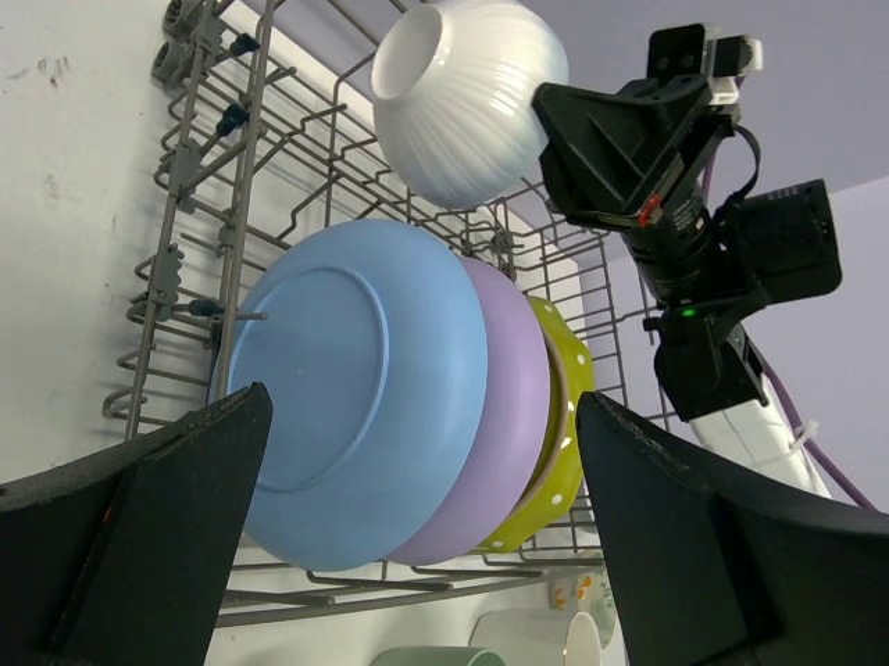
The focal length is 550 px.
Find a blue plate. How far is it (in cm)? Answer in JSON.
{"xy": [368, 350], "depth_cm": 26.0}
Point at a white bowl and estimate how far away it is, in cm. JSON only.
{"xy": [461, 65], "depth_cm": 26.4}
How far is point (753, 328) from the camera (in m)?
0.886
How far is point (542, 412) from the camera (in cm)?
28.1
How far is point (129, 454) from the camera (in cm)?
9.6
